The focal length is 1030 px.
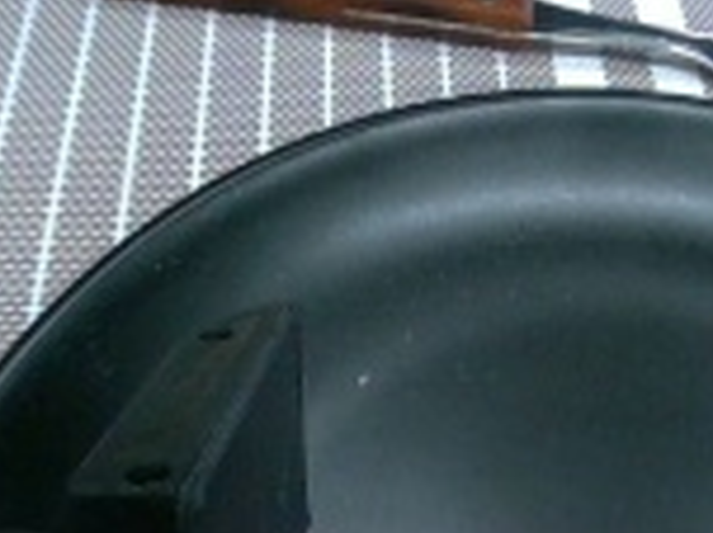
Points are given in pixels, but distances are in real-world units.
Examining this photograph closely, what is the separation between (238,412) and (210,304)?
8.3 cm

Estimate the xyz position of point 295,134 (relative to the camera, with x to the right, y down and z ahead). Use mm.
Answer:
(-12, -26, 214)

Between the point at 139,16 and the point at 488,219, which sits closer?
the point at 488,219

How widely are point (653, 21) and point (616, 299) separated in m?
0.094

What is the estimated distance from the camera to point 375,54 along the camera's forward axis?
0.754 feet

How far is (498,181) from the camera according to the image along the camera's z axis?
7.10 inches

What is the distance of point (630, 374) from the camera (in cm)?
17.1

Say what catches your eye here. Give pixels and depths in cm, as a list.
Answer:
- wooden-handled fork (540, 11): 23.3 cm

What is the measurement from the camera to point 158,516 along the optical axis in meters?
0.071

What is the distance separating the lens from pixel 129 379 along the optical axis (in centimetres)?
15.6

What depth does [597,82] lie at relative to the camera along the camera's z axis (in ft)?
0.742

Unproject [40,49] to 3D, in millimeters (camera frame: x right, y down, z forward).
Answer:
(-65, -45, 228)

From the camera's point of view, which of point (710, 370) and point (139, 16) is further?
point (139, 16)

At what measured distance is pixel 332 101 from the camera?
221mm

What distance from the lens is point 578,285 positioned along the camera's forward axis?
0.584 feet

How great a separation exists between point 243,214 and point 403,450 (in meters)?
0.046

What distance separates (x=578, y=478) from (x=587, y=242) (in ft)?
0.143

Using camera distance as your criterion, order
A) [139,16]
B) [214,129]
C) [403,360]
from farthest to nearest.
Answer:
[139,16] > [214,129] > [403,360]
